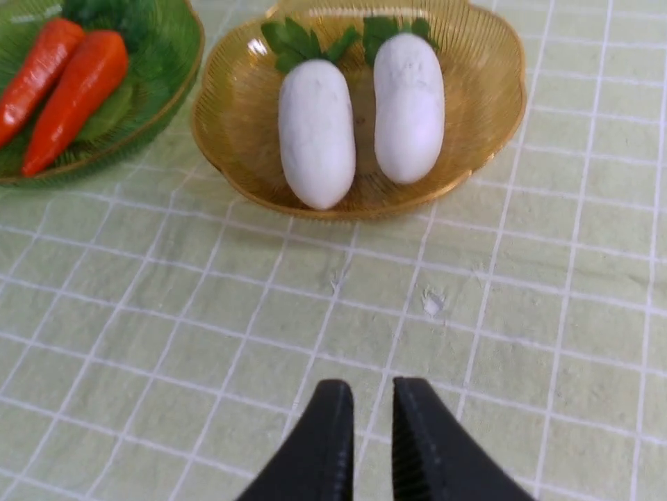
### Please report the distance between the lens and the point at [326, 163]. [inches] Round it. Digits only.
17

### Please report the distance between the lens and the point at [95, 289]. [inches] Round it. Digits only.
18

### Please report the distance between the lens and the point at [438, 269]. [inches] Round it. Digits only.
16

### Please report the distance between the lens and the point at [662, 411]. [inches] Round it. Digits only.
14

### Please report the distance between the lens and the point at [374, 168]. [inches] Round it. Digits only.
18

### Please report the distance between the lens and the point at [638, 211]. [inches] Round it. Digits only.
17

